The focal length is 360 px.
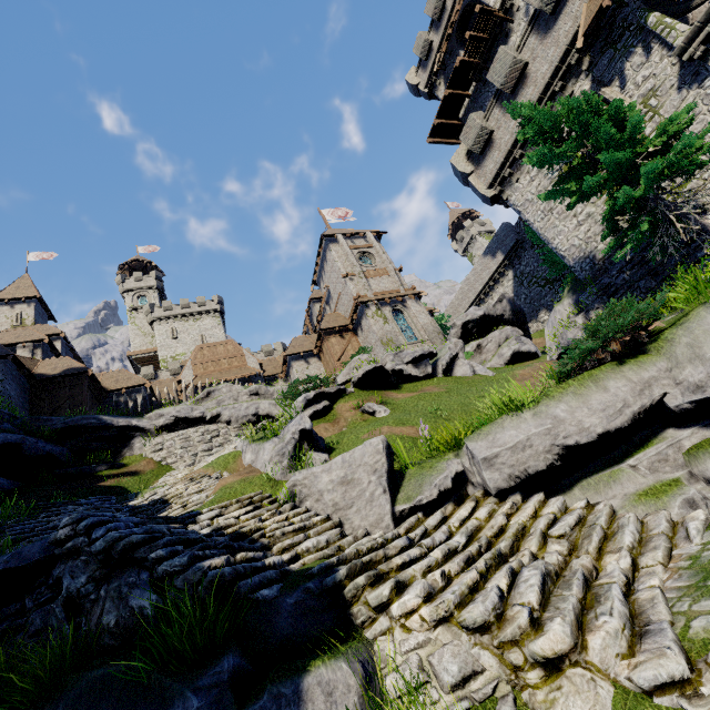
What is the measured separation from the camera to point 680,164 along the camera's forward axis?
988 cm

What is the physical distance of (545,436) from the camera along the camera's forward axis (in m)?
6.19

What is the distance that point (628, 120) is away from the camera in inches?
415

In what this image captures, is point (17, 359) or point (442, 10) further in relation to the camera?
point (442, 10)

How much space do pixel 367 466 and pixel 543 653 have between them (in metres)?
4.53

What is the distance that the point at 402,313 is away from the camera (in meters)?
32.1

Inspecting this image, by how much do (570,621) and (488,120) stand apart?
22.9 m

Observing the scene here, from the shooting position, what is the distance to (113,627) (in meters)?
4.46

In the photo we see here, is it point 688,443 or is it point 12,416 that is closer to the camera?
point 688,443

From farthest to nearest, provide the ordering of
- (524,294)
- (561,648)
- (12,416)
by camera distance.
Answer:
(524,294) > (12,416) > (561,648)

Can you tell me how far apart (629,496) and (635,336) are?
9.65 ft

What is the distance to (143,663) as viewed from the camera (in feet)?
11.3

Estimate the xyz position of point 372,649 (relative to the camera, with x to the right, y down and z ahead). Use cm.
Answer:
(18, 310, 373)

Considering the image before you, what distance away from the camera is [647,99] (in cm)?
1348

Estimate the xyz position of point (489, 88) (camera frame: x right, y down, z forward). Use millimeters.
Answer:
(9658, -19118, 25438)

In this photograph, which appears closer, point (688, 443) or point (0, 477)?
point (688, 443)

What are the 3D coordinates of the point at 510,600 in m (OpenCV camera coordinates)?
(1.57, 2.48, 3.59)

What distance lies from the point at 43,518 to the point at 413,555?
9.01 metres

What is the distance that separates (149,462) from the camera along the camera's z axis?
17.2 m

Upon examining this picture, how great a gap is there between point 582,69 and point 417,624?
2085 cm

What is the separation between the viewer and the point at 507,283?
36750 millimetres

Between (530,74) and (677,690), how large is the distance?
22.1 meters

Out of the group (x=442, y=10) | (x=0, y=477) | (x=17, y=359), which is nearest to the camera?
(x=0, y=477)
